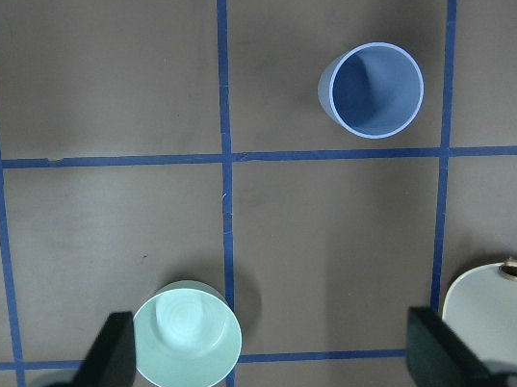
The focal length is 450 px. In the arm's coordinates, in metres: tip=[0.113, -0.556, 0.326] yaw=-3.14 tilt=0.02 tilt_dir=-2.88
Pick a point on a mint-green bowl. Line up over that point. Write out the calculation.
Mint-green bowl: pixel (187, 328)
Spot straight below the gripper: (239, 179)
Error right in the image ≈ -0.063 m
Error up in the image ≈ -0.172 m
Image right, in the arm's axes = (cos(yaw), sin(yaw)) = (cos(-3.14), sin(-3.14)) = (-1.000, -0.002)
Image up, in the arm's axes = (-sin(yaw), cos(yaw)) = (0.002, -1.000)
Move = error right × image right + error up × image up = -0.063 × (-1.000, -0.002) + (-0.172) × (0.002, -1.000) = (0.063, 0.172) m
Goal = tip + move = (0.113, -0.556) + (0.063, 0.172) = (0.176, -0.384) m
Length of the move = √(0.063² + 0.172²) = 0.183 m
Lined up to begin with (within 0.02 m)? 0.183 ≥ 0.02, so no
